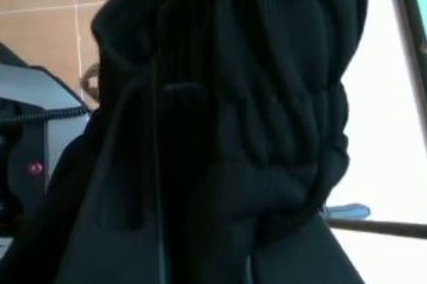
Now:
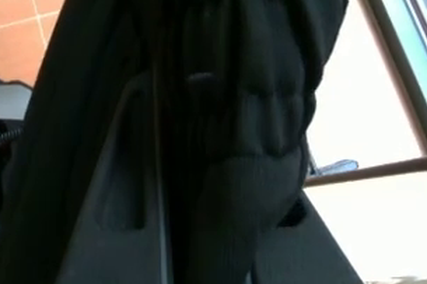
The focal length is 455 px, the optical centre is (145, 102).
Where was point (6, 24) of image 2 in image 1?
[43, 7]
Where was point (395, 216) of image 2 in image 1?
[400, 270]
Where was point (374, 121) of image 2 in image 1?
[396, 169]
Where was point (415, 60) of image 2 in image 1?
out of view
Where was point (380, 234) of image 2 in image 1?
out of view
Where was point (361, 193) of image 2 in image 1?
[369, 241]
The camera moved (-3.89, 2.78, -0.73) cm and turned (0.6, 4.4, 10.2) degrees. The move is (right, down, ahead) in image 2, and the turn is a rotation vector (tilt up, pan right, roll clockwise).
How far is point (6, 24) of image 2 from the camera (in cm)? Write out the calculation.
Same point in image 1: (43, 7)
Lens distortion: small
Corrected for the turn = (43, 7) rotated by (-0.6, -4.4, -10.2) degrees = (-9, 33)
Parallax in x = -9 - 6 = -15 px
Pixels from centre = -9 - 145 = -154 px
Depth = (focal length · move right - pixels from centre · move ahead) / parallax = (455 · (-3.89) - (-154) · (-0.73)) / (-15) = (-1769.95 - 112.42) / (-15) = -1882.37 / (-15) = 125.5 cm
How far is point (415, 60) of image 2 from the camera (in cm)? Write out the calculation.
Same point in image 1: out of view, so can't triangulate
Estimated depth ≈ 127.2 cm
